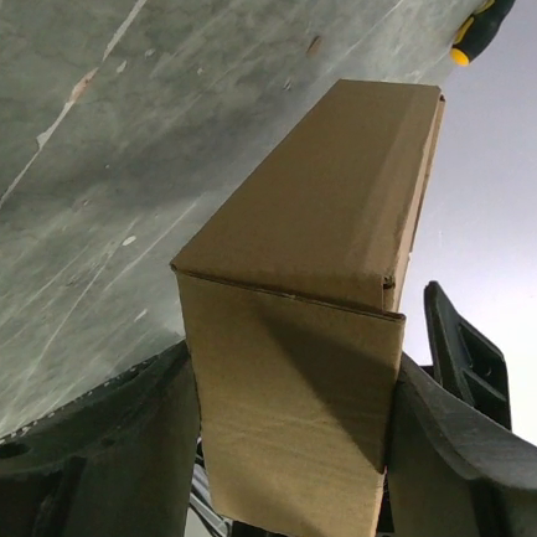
What is the distance between the camera and the box at pixel (290, 266)? Roughly is fine. Reply in plain English.
It's 12 centimeters away.
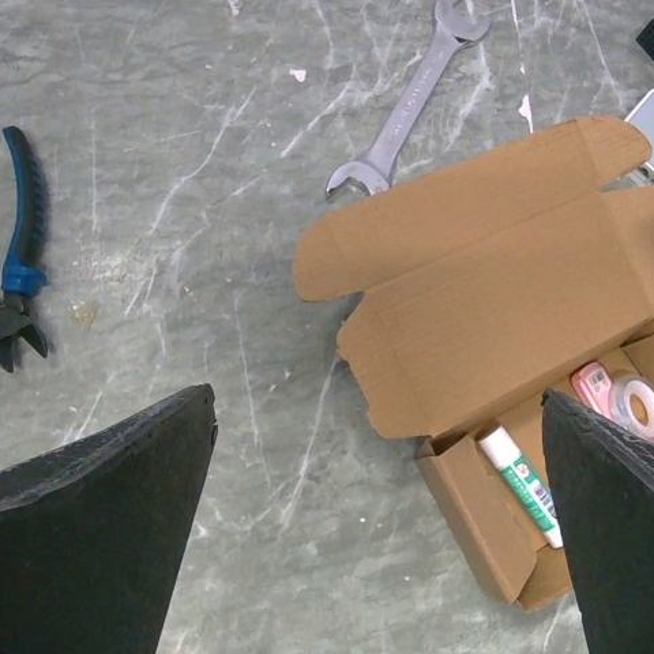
What is the distance between the camera and the white tube at pixel (500, 448)? Roughly is fine. Reply in plain English.
It's 37 centimeters away.
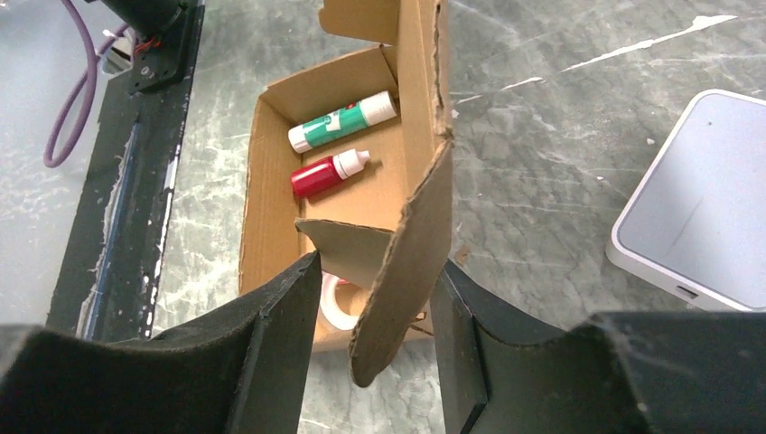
What is the distance between the camera and the box at pixel (381, 212)? Roughly is fine. Reply in plain English.
It's 27 centimeters away.
